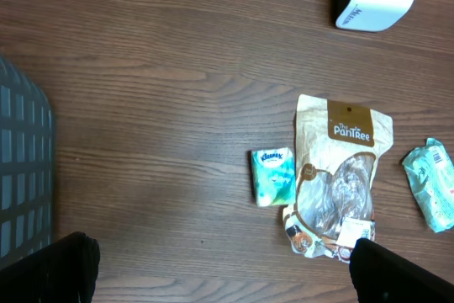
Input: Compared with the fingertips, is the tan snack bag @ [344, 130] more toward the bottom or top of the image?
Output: Top
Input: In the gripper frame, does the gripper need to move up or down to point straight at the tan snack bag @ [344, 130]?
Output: Down
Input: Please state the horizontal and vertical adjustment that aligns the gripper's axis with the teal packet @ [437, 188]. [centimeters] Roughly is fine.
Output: 32 cm to the right, then 15 cm down
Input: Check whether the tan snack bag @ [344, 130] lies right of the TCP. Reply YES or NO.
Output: YES
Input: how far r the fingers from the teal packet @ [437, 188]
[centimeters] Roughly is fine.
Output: Roughly 44 cm
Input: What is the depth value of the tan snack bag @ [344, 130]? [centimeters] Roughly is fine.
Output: Roughly 38 cm
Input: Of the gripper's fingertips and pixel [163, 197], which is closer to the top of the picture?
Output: Pixel [163, 197]
